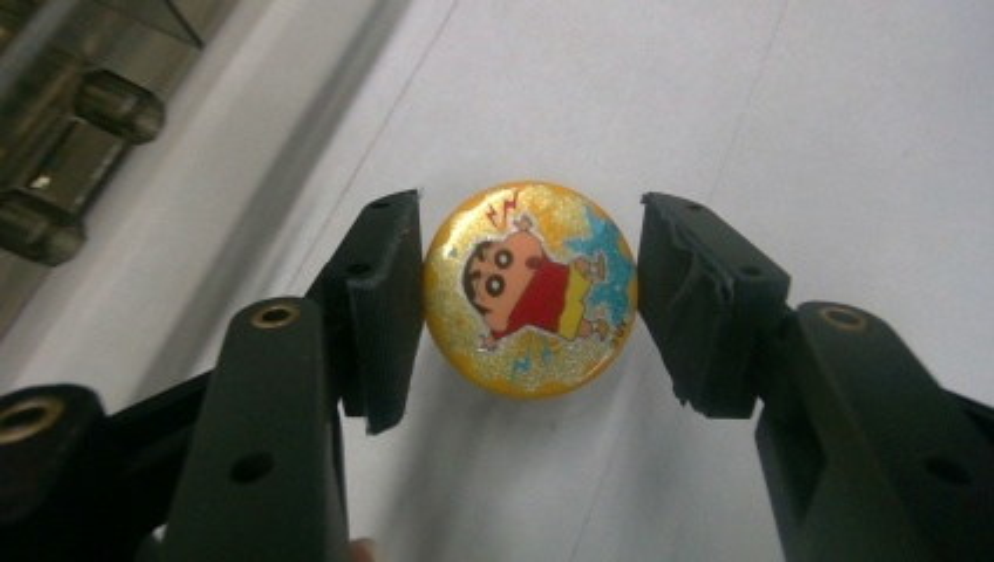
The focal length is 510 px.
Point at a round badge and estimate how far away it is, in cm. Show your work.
Position in the image: (528, 263)
Opposite edges: (530, 183), (530, 396)
Apparent span = 396 − 183 = 213 px
True span ≈ 3.9 cm
Depth = focal length × true span ÷ apparent span = 510 × 3.9 ÷ 213 = 9.3 cm
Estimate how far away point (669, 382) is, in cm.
12.7
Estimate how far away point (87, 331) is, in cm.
12.9
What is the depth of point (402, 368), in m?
0.084
